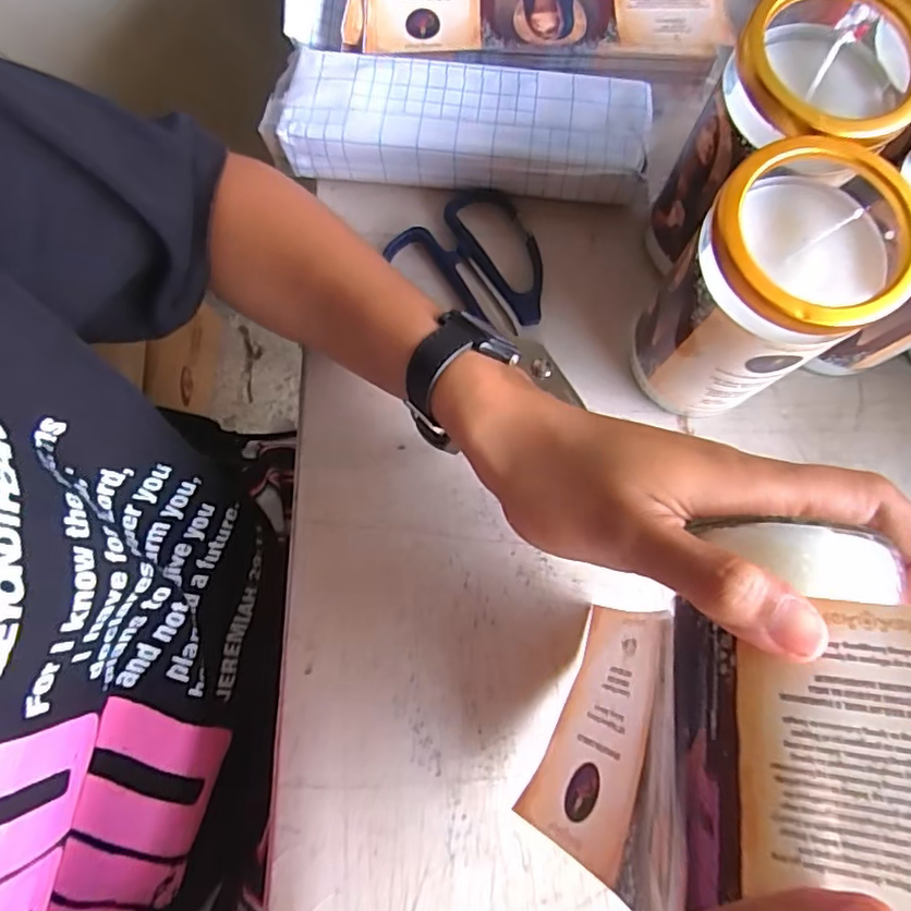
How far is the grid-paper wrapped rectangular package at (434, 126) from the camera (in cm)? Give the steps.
Edge pixels: (265, 111), (648, 142)
Real size ≈ 21.8 cm
Size in the image = √((648 − 265)² + (142 − 111)²) = 384 px
Focal length ≈ 620 px
Depth = focal length × real size / size in the image = 620 × 21.8 / 384 = 35.2 cm
